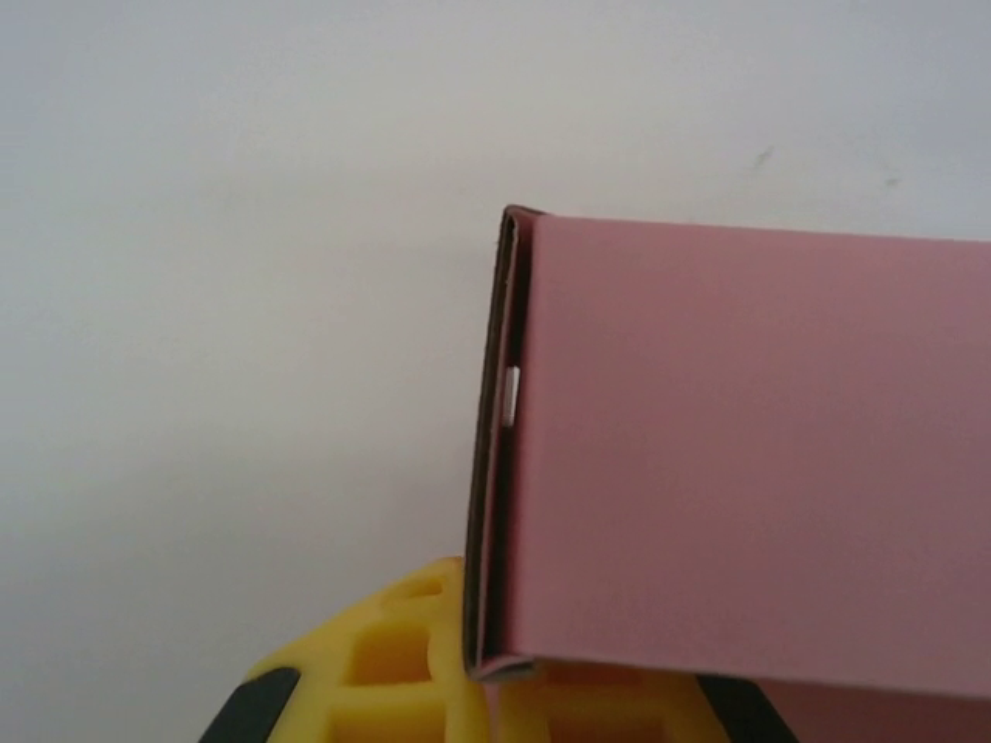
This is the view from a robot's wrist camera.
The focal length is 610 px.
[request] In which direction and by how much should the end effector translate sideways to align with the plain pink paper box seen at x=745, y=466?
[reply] right: 1.0 inches
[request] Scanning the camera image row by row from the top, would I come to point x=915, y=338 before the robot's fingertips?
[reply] yes
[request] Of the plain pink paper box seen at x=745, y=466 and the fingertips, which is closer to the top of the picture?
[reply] the plain pink paper box seen at x=745, y=466
